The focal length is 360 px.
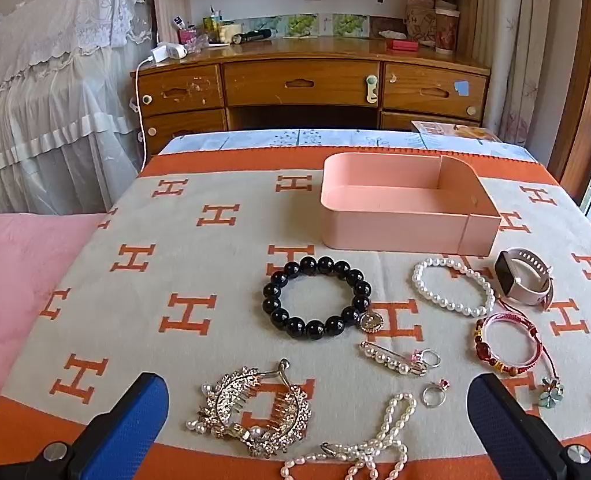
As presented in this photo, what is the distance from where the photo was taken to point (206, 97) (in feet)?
3.573

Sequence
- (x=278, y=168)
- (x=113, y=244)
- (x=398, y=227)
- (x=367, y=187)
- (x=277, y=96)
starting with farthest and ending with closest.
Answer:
(x=277, y=96) > (x=278, y=168) > (x=367, y=187) > (x=113, y=244) > (x=398, y=227)

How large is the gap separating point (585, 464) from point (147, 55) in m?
1.552

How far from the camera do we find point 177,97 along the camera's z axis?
1.094 m

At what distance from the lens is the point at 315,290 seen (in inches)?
12.22

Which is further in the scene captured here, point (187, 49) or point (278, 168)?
point (187, 49)

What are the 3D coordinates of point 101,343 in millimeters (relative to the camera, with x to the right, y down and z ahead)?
(-174, 88, 274)

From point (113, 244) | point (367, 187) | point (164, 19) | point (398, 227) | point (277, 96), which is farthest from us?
point (164, 19)

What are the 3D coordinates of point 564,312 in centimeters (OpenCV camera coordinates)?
(25.7, 6.3, 26.3)

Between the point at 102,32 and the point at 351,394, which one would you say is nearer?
the point at 351,394

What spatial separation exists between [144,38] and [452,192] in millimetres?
1325

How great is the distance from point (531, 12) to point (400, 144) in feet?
2.395

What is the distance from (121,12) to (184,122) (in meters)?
0.538

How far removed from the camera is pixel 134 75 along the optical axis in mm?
1042

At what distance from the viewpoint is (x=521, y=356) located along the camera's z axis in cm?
23.5

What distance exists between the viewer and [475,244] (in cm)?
32.4

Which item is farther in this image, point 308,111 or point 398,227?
point 308,111

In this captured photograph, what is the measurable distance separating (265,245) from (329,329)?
5.06 inches

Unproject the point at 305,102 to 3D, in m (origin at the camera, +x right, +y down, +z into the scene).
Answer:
(0.027, -0.436, 1.069)

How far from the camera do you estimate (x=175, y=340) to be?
27.5 cm

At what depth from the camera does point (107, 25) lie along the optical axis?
39.67 inches

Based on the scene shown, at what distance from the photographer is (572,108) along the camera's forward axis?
675 millimetres

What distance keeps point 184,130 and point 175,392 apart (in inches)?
43.53
